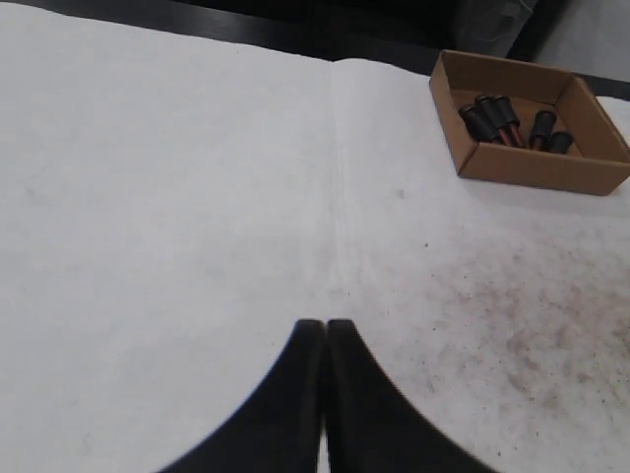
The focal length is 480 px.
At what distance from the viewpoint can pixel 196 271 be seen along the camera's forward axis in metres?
0.312

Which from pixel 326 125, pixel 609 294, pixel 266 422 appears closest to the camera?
pixel 266 422

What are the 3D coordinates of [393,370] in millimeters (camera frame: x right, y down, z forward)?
(47, 94, 296)

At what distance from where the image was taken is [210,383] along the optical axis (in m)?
0.268

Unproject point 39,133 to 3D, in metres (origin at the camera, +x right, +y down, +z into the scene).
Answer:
(-0.204, -0.061, 0.363)

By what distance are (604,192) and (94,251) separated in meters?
0.436

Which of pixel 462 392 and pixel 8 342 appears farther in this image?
pixel 462 392

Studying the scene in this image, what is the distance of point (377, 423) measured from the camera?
72 millimetres

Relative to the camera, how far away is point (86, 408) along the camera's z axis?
0.247 metres

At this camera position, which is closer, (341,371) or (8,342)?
(341,371)

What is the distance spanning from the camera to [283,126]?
1.406 ft

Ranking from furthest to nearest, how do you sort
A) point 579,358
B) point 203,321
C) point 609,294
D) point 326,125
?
point 326,125, point 609,294, point 579,358, point 203,321

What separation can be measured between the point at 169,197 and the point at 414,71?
329mm

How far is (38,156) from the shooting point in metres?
0.348

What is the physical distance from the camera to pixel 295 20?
171.9 centimetres

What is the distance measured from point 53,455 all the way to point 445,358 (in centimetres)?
22.1

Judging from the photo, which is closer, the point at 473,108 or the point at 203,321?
the point at 203,321

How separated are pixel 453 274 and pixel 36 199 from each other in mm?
292

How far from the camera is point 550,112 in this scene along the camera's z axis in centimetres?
50.4

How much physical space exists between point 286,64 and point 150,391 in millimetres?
348

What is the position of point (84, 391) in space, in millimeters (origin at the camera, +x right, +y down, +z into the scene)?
(-119, 91, 252)

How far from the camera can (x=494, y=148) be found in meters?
0.407

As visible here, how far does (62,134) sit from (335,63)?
0.276m
